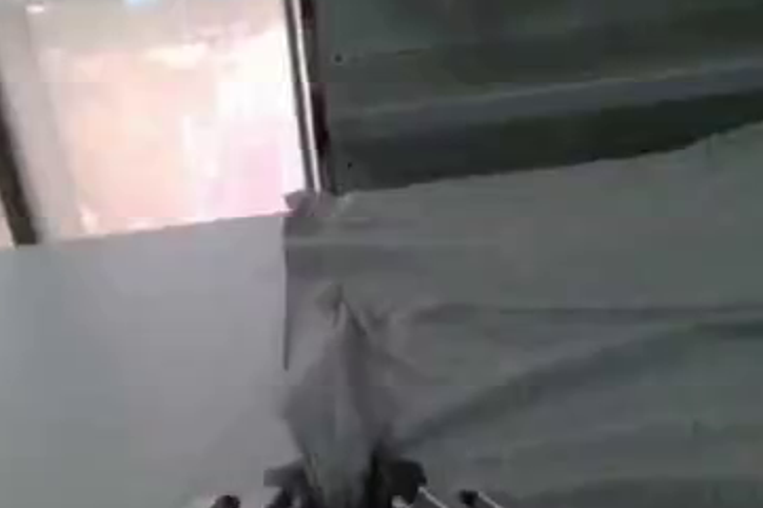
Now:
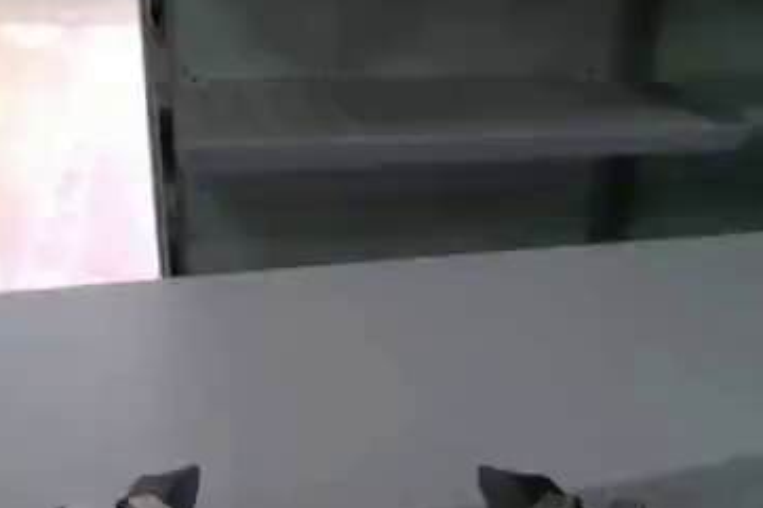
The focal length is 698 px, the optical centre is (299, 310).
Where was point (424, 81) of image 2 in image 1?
[574, 35]
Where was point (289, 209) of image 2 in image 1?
[438, 180]
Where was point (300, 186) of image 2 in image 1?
[447, 155]
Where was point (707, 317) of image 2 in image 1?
out of view
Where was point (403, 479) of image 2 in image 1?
[570, 342]
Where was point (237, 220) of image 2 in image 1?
[386, 194]
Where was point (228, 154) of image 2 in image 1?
[377, 121]
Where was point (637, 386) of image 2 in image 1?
out of view
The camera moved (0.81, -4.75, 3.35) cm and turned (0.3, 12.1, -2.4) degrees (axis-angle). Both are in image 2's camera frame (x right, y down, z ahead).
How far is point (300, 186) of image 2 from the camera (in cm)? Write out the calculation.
Match in image 1: (447, 155)
Lens distortion: small
Corrected for the turn = (447, 155) rotated by (-0.3, -12.1, 2.4) degrees = (303, 165)
Disparity in y = 165 - 186 = -21 px
Pixels from centre = 165 - 310 = -145 px
Depth = (focal length × move down - pixels from centre × move ahead) / disparity = (698 × (-4.75) - (-145) × 3.35) / (-21) = (-3315.5 - (-485.75)) / (-21) = -2829.75 / (-21) = 134.8 cm
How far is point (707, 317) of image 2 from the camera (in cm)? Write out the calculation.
Match in image 1: out of view, so can't triangulate
Depth ≈ 39.2 cm
